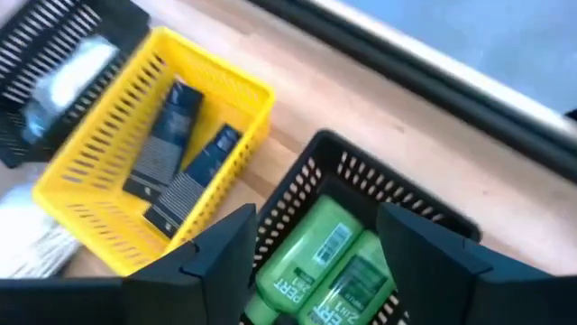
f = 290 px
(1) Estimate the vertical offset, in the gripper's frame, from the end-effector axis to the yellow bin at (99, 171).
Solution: 3.3 centimeters down
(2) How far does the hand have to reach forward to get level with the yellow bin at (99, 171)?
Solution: 11.8 centimeters
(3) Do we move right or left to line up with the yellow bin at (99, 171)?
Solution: Left
